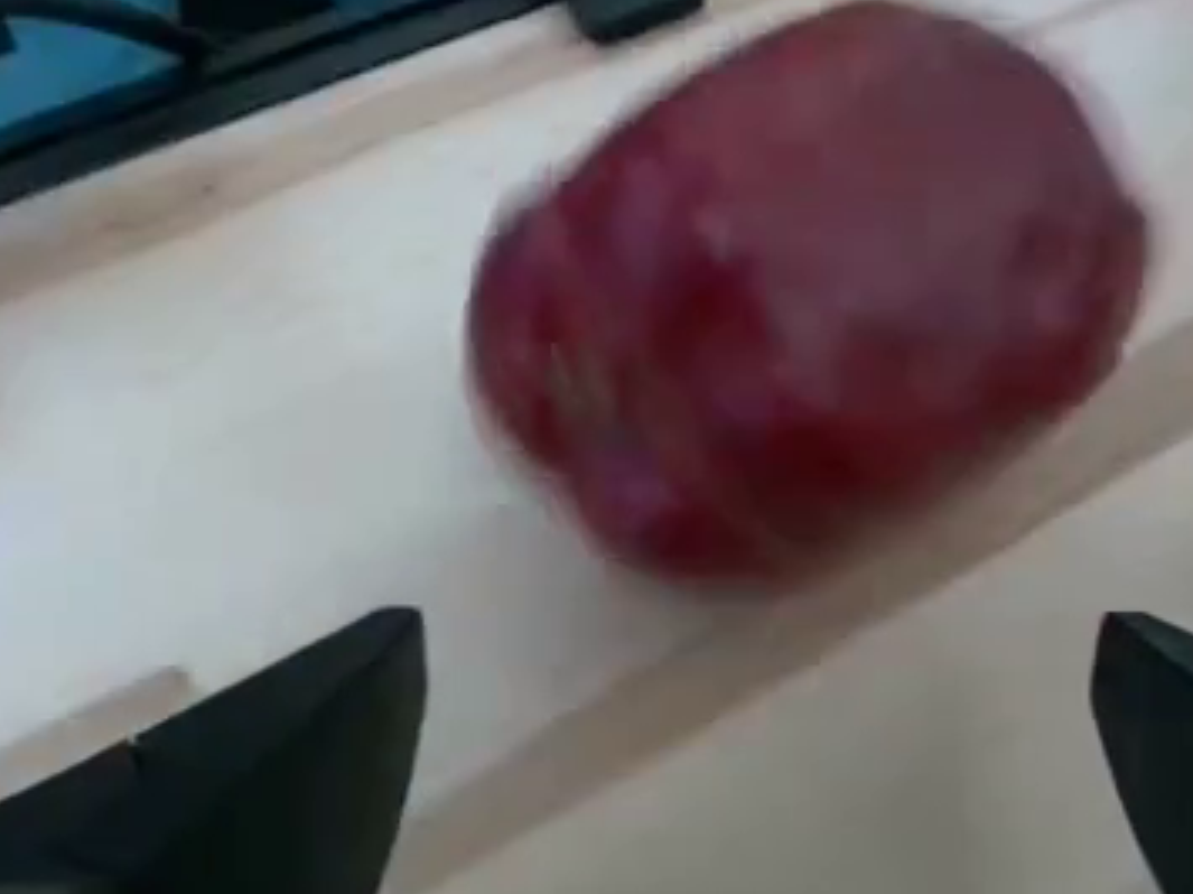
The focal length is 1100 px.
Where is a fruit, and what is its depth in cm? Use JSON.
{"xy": [804, 297], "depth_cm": 10.7}
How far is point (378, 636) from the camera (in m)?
0.098
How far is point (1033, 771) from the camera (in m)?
0.135
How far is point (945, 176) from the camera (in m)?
0.110
